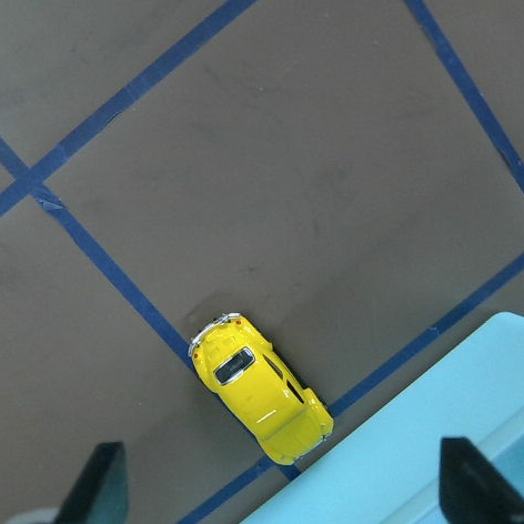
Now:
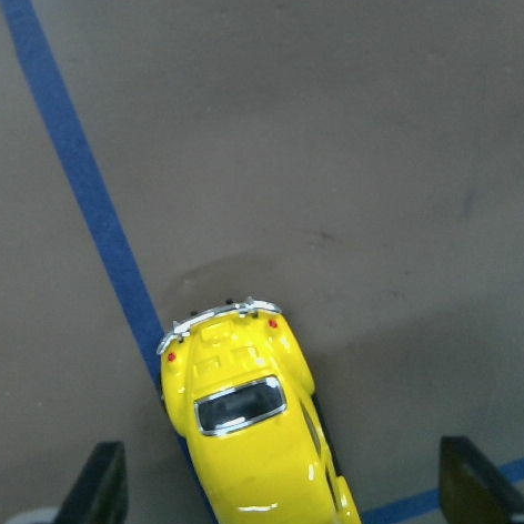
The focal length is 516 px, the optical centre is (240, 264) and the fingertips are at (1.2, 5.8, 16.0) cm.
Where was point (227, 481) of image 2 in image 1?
[239, 401]
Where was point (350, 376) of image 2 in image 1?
[292, 334]
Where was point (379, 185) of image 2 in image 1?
[267, 236]
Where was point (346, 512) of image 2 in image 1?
[315, 406]
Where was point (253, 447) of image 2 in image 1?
[246, 383]
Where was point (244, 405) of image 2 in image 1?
[237, 365]
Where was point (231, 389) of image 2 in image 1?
[227, 359]
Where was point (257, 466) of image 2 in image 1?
[251, 391]
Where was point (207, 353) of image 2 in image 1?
[211, 347]
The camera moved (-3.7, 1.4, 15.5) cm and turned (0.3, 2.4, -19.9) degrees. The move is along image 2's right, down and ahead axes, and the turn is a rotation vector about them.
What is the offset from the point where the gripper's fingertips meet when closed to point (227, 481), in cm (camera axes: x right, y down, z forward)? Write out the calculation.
Match in image 1: (239, 401)
Lens distortion: small
With the camera's turn undone = (239, 401) rotated by (-0.3, -2.4, 19.9) degrees = (171, 392)
Shift in y = 392 - 481 = -89 px
Pixels from centre = 392 - 264 = 128 px
Depth = (focal length * move down - pixels from centre * move ahead) / shift = (516 * 1.4 - 128 * 15.5) / (-89) = (722.4 - 1984) / (-89) = -1261.6 / (-89) = 14.2 cm
Right of the camera = (x - centre x) * depth / focal length = (227 - 240) * 14.2 / 516 = -0.4 cm
Down from the camera = (y - centre y) * depth / focal length = (481 - 264) * 14.2 / 516 = 6.0 cm
Offset = (right, down, depth) - fingertips = (-0.4, 6.0, 14.2) - (1.2, 5.8, 16.0) = (-1.6, 0.2, -1.8) cm
Would the fingertips close on that exact spot? yes
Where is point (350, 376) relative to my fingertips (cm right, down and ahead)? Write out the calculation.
Match in image 1: (292, 334)
Lens distortion: small
With the camera's turn undone = (292, 334) rotated by (-0.3, -2.4, 19.9) degrees = (243, 346)
Shift in x = 243 - 350 = -107 px
Pixels from centre = 243 - 240 = 3 px
Depth = (focal length * move right - pixels from centre * move ahead) / shift = (516 * (-3.7) - 3 * 15.5) / (-107) = (-1909.2 - 46.5) / (-107) = -1955.7 / (-107) = 18.3 cm
Right of the camera = (x - centre x) * depth / focal length = (350 - 240) * 18.3 / 516 = 3.9 cm
Down from the camera = (y - centre y) * depth / focal length = (376 - 264) * 18.3 / 516 = 4.0 cm
Offset = (right, down, depth) - fingertips = (3.9, 4.0, 18.3) - (1.2, 5.8, 16.0) = (2.7, -1.8, 2.3) cm
Would the fingertips close on that exact spot? no
